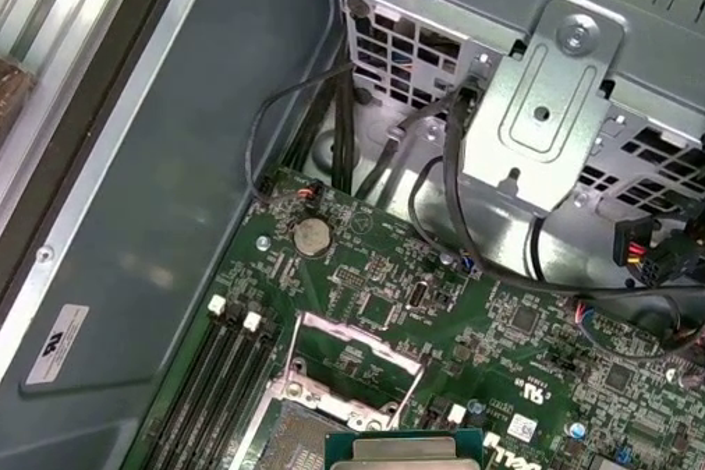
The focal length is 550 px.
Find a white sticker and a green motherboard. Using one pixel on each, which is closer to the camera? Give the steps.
White sticker: pixel (59, 342), depth ≈ 19.0 cm
Green motherboard: pixel (558, 407), depth ≈ 29.4 cm
Compare the depths: 19.0 < 29.4
Answer: white sticker
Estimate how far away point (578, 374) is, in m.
0.295
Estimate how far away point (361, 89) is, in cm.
31.8
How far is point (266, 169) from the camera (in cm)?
30.4
